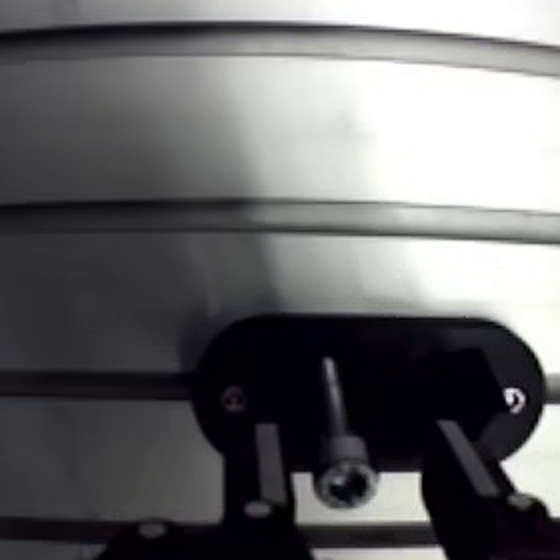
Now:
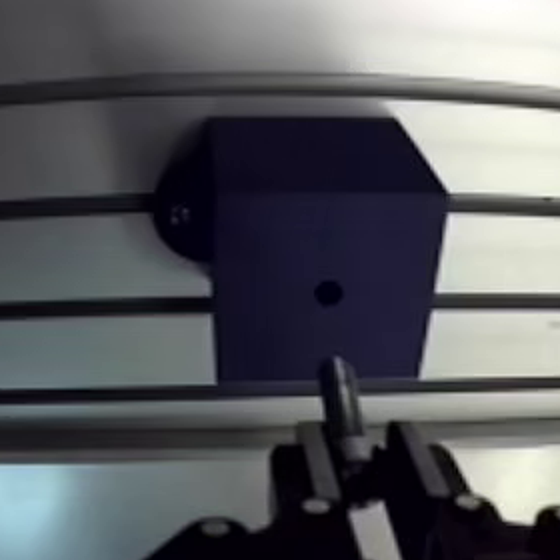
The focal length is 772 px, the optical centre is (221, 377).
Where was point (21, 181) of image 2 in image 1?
out of view
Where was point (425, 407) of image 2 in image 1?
out of view
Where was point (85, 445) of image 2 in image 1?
out of view
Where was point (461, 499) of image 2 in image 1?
on the gripper
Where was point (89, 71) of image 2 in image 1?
out of view
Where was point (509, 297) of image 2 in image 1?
out of view
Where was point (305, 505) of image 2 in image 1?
on the gripper
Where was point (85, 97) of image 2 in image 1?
out of view
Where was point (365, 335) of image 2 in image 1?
out of view
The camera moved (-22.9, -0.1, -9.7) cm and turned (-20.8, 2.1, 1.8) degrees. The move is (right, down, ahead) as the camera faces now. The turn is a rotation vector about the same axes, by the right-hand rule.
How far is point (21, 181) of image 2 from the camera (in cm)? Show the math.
Match in image 1: out of view, so can't triangulate
Estimated depth ~ 29.4 cm
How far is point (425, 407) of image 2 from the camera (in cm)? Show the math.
Match in image 1: out of view, so can't triangulate
Estimated depth ~ 37.8 cm
